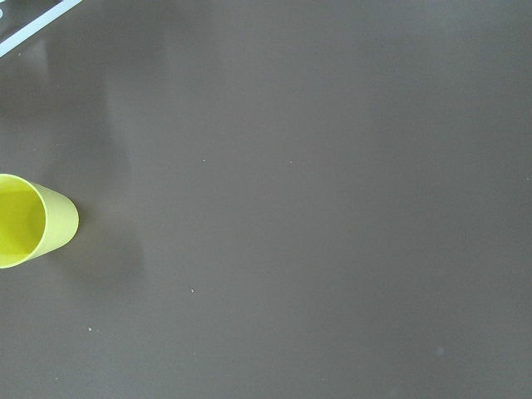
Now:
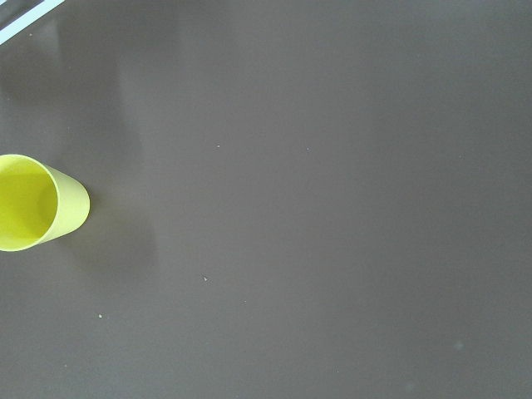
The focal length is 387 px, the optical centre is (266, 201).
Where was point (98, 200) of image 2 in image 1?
[86, 215]
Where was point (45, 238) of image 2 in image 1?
[34, 254]
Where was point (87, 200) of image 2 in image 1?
[76, 215]
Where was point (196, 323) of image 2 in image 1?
[184, 334]
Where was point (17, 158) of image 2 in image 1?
[5, 177]
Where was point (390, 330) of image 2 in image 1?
[373, 337]
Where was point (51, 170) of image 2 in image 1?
[39, 188]
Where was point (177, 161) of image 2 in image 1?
[163, 176]
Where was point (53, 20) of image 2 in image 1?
[41, 40]
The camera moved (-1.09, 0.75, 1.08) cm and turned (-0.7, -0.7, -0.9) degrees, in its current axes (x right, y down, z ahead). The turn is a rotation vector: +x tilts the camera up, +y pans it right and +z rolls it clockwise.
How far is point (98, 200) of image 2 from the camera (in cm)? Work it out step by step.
In image 1: (86, 215)
Lens distortion: small
Corrected for the turn = (86, 215) rotated by (0.7, 0.7, 0.9) degrees = (92, 207)
Shift in y = 207 - 200 = 7 px, too small to triangulate
Estimated depth ~ 38.1 cm
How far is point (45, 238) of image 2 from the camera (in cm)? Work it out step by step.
In image 1: (34, 254)
Lens distortion: small
Corrected for the turn = (34, 254) rotated by (0.7, 0.7, 0.9) degrees = (40, 245)
Shift in y = 245 - 238 = 7 px, too small to triangulate
Estimated depth ~ 30.6 cm
